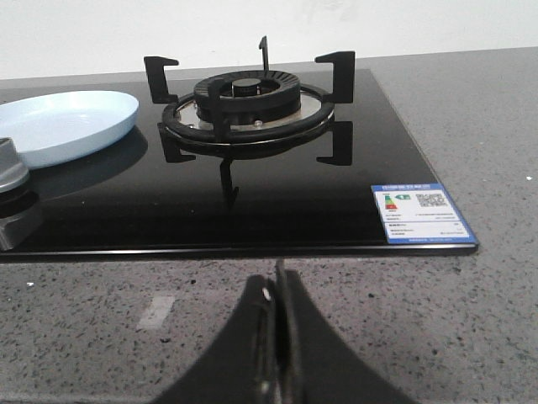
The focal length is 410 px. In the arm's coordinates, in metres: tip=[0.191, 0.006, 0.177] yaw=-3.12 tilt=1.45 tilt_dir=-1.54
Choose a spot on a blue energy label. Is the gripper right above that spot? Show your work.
Blue energy label: pixel (419, 212)
Where the gripper would land: below the picture
Offset right in the picture ≈ 0.086 m
Offset up in the picture ≈ 0.131 m
Picture right, in the arm's axes = (cos(yaw), sin(yaw)) = (cos(-3.12), sin(-3.12)) = (-1.000, -0.022)
Picture up, in the arm's axes = (-sin(yaw), cos(yaw)) = (0.022, -1.000)
Move = offset right × picture right + offset up × picture up = 0.086 × (-1.000, -0.022) + 0.131 × (0.022, -1.000) = (-0.083, -0.133) m
Goal = tip + move = (0.191, 0.006) + (-0.083, -0.133) = (0.108, -0.127) m
Length of the move = √((-0.083)² + (-0.133)²) = 0.157 m
Lined up (within 0.02 m)? 0.157 ≥ 0.02, so no
